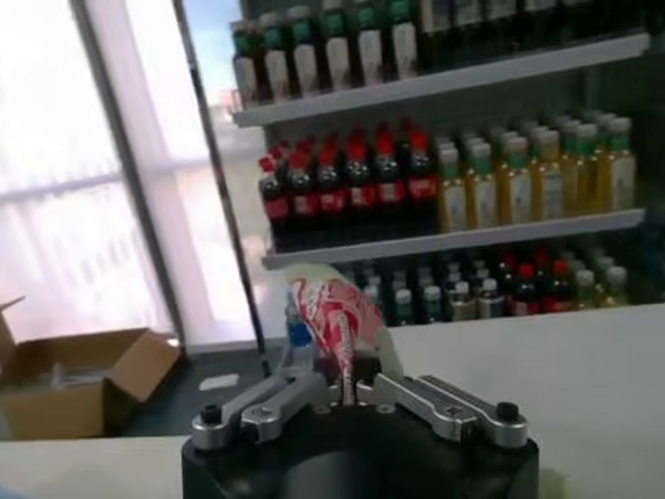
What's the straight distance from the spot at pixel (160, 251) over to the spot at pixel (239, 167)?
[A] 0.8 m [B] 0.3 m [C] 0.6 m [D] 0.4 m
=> C
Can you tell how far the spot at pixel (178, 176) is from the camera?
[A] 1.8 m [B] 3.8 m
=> A
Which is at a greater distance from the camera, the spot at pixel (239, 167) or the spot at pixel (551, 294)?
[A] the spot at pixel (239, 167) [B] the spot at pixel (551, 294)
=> A
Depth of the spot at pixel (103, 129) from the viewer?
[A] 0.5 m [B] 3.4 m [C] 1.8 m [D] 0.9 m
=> C
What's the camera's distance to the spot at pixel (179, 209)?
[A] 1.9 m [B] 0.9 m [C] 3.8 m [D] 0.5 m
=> A
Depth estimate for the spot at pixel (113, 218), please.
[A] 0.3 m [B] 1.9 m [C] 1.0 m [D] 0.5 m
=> B
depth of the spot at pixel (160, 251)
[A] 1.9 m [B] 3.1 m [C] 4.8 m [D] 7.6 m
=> A
